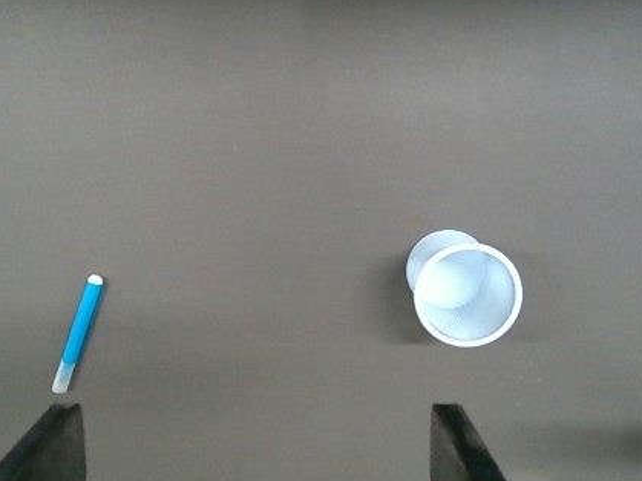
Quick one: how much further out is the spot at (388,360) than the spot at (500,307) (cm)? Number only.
8.7

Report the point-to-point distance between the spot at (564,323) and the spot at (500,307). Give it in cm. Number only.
12.2

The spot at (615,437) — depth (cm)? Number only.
63.6

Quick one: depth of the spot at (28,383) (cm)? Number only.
62.4

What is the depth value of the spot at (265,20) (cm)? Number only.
56.4

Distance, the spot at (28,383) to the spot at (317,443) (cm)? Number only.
31.7

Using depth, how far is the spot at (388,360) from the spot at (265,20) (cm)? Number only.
36.3

